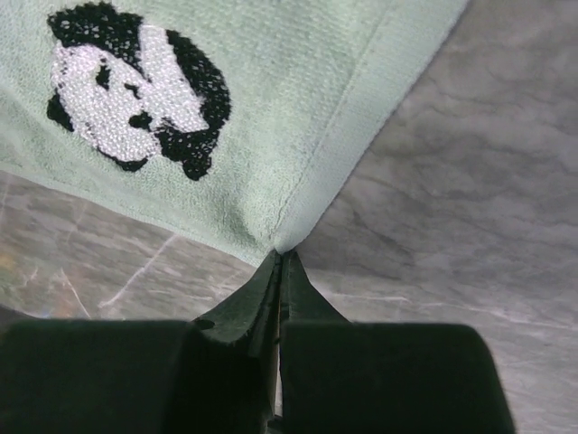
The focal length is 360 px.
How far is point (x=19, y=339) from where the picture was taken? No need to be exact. ~3 cm
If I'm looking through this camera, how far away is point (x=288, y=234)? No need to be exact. ~14 cm
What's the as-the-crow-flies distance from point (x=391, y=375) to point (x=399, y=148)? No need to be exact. ~8 cm
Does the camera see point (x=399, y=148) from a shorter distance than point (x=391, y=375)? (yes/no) no
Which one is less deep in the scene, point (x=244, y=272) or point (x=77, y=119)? point (x=77, y=119)
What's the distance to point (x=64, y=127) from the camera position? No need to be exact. ~12 cm
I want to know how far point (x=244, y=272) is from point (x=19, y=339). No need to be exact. ~14 cm
